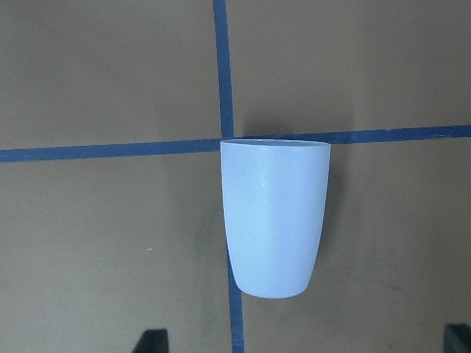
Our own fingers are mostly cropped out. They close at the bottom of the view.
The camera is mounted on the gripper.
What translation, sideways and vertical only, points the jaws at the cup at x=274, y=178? Just 1.0 cm left and 4.2 cm up.
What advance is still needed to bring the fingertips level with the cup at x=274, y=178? The cup at x=274, y=178 is 13.1 cm ahead.
